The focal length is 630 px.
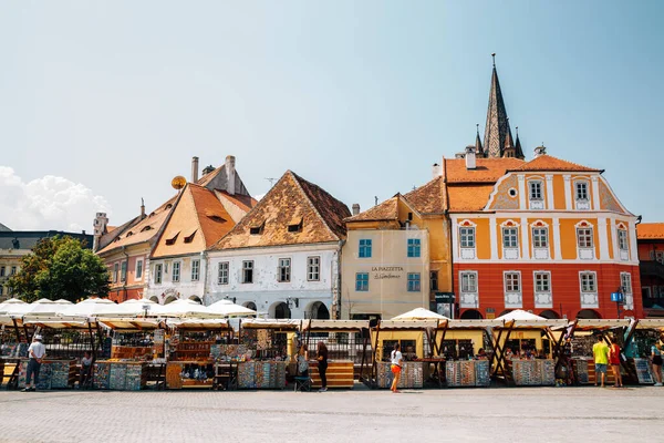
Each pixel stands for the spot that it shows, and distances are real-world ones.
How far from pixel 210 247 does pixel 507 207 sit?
59.6 feet

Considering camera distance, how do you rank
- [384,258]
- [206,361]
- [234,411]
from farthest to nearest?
[384,258] → [206,361] → [234,411]

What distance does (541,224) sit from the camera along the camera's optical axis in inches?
1391

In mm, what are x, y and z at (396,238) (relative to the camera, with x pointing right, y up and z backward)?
(3673, -973, -35500)

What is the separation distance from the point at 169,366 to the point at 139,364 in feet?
2.93

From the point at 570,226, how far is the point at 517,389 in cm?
1797

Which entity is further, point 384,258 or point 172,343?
point 384,258

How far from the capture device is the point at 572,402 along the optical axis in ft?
51.5

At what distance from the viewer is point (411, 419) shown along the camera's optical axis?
1277 centimetres

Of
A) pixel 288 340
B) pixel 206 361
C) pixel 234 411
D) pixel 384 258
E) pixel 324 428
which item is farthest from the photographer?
pixel 384 258

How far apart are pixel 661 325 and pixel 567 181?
15778mm

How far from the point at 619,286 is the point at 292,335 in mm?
21103

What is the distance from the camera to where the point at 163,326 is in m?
20.4

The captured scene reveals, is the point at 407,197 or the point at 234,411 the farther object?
the point at 407,197

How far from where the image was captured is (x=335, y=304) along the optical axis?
35000 mm

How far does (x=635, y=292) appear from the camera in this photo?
35.3 meters

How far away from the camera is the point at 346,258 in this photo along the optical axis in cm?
3553

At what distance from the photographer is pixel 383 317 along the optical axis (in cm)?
3503

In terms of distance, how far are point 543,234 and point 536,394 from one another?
19.0 meters

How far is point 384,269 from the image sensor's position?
3544 centimetres

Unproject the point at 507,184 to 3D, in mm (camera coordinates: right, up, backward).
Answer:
(10118, 2139, -36094)

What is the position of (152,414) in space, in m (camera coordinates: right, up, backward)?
(-3.82, -4.10, -13.30)

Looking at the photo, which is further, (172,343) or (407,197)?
(407,197)
